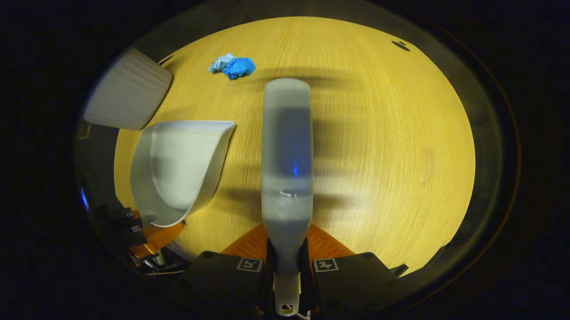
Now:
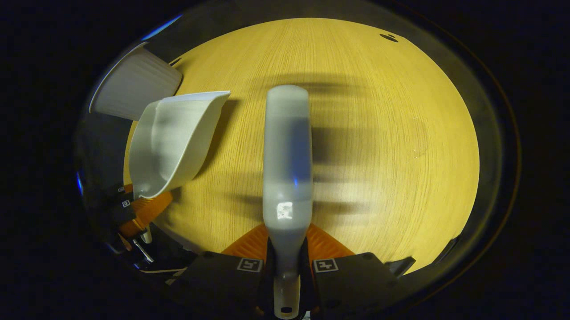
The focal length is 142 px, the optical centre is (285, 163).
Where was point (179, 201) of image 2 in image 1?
hidden
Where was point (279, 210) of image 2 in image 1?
moved
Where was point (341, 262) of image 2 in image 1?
on the gripper
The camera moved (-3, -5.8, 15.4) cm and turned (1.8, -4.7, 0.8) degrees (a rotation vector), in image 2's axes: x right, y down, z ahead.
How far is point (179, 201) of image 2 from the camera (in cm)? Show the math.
Same point in image 1: hidden, so can't triangulate
Estimated depth ≈ 18.6 cm
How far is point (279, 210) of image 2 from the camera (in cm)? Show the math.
Same point in image 1: it moved, so can't triangulate
Estimated depth ≈ 8.8 cm
